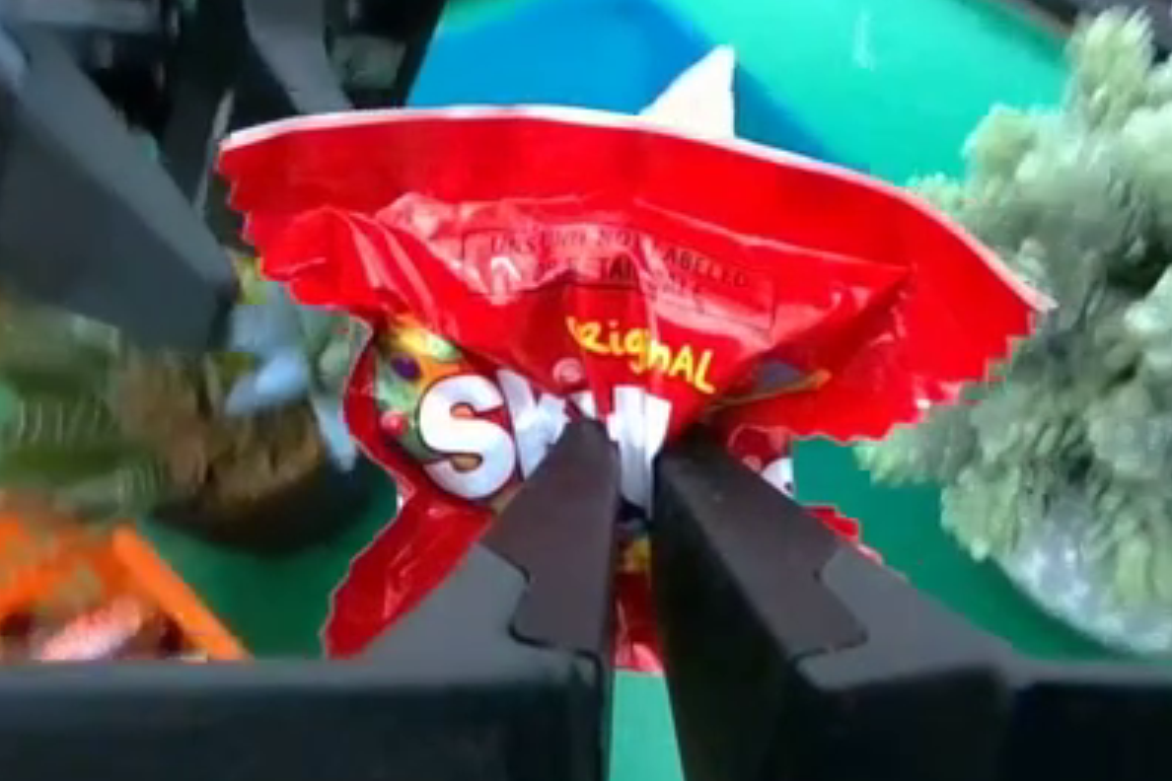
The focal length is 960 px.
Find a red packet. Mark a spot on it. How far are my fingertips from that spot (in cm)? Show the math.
Where the fingertips would meet: at (628, 474), depth ≈ 10.9 cm
Red packet: at (611, 347), depth ≈ 9.4 cm
Ahead = object depth - fingertip depth = 9.4 - 10.9 = -1.5 cm
Right of the fingertips ≈ -0.3 cm
Down from the fingertips ≈ -1.5 cm
Total distance = √(ahead² + right² + down²) = √((-1.5)² + (-0.3)² + (-1.5)²) = 2.1 cm
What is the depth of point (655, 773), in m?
0.259
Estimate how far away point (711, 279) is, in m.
0.092
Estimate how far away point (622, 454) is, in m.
0.092
